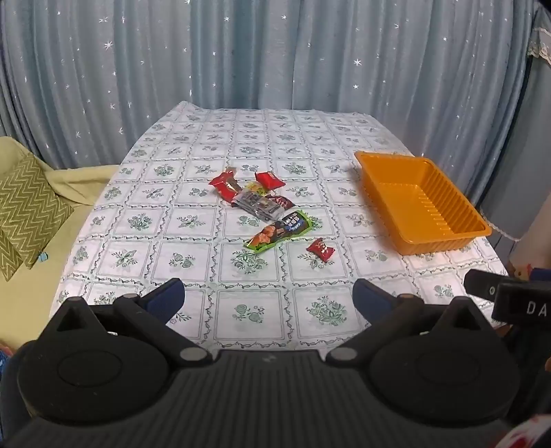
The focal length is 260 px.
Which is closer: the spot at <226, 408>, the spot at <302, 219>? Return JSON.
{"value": "spot at <226, 408>"}

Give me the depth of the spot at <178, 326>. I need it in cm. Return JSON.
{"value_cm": 29.6}

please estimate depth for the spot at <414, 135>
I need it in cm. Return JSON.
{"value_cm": 104.4}

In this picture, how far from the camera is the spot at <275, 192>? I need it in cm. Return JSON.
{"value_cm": 52.1}

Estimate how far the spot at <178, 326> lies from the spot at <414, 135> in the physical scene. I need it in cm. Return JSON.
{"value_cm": 122.9}

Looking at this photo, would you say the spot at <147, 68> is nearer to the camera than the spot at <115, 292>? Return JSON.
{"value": false}

